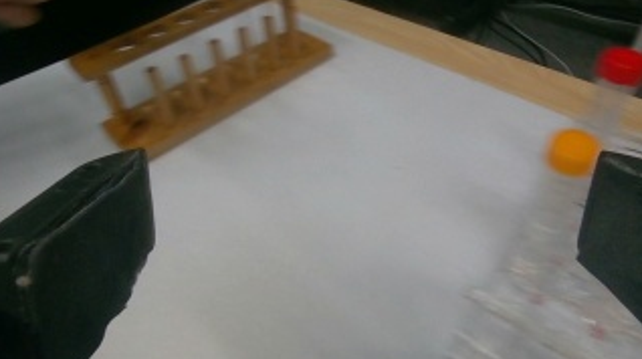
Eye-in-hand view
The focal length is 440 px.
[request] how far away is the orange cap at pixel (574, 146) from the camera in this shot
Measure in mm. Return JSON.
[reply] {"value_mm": 189}
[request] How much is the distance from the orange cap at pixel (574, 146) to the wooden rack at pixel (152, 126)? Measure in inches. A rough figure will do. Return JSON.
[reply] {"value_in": 13}
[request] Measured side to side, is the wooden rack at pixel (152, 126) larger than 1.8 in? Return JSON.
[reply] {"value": true}
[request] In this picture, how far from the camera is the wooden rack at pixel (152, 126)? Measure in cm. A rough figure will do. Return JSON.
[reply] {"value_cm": 39}
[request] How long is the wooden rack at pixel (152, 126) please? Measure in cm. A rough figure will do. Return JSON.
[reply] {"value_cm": 20}
